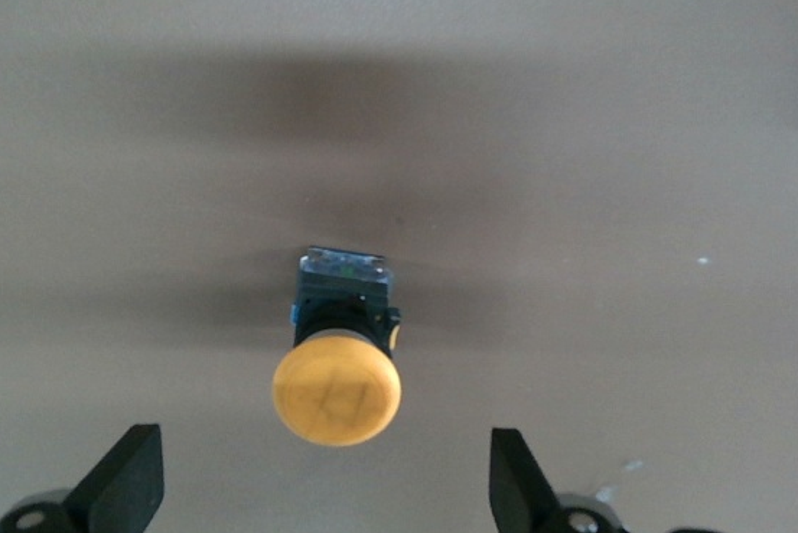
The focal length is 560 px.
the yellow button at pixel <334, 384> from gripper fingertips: 1.7 cm
